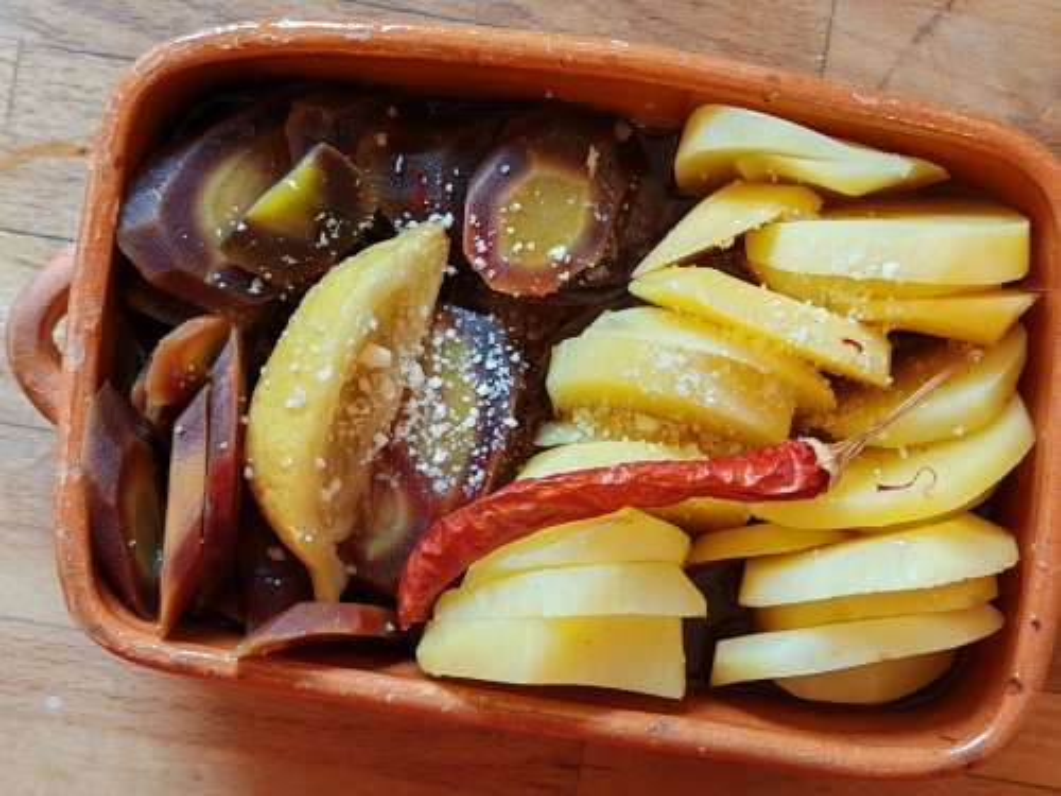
Query: How long is the dark brown vegetable piece at x=223, y=472 please?
Result: I'd put the dark brown vegetable piece at x=223, y=472 at 62 mm.
Query: I'd like the distance from the camera to the dark brown vegetable piece at x=223, y=472.
Result: I'd estimate 403 mm.
Query: How distant is the dark brown vegetable piece at x=223, y=472 from the dried red chili pepper at x=618, y=493?
Result: Close to 89 mm.
Query: The chili pepper stem or the dried red chili pepper bigger?
Result: The dried red chili pepper comes out bigger.
